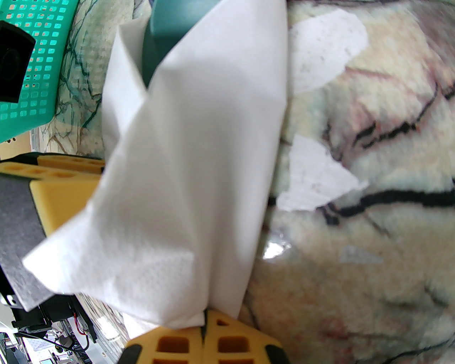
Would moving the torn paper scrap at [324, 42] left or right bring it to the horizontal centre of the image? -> left
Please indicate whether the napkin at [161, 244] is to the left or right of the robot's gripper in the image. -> left
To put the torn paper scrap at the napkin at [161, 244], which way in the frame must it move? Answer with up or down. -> down
